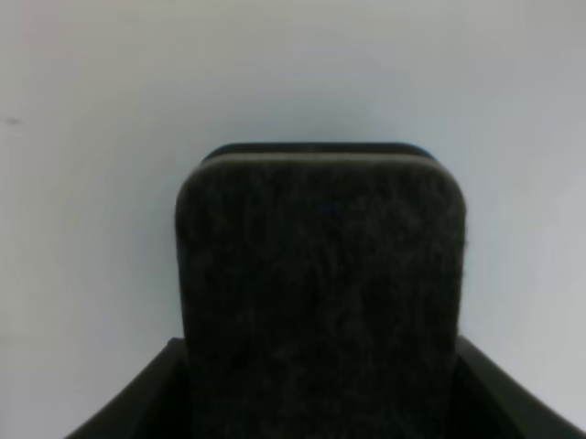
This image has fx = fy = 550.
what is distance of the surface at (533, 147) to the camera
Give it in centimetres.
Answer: The camera is 14.0 cm from the surface at (533, 147).
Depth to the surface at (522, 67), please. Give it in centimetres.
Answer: I'd say 13.6 cm.
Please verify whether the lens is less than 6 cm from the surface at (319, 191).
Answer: Nope
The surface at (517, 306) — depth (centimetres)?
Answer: The surface at (517, 306) sits about 15.1 cm away.
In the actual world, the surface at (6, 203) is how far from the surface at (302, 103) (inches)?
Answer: Estimated: 3.5 in.
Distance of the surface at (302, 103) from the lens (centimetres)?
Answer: Looks like 14.2 cm.
